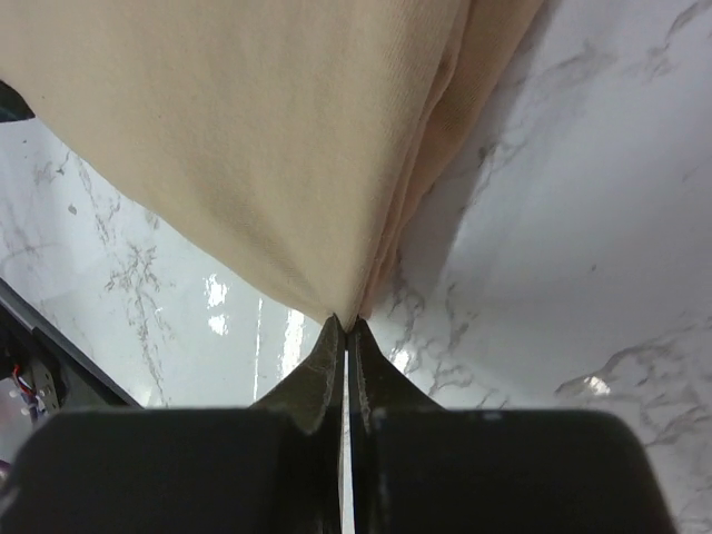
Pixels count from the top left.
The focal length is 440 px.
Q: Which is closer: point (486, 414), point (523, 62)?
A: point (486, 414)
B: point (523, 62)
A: A: point (486, 414)
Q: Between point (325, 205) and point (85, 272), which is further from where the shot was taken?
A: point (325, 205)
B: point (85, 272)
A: B: point (85, 272)
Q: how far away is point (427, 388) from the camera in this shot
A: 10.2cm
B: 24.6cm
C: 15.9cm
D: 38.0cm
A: C: 15.9cm
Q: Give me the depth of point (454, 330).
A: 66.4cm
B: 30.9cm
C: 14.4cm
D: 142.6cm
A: C: 14.4cm
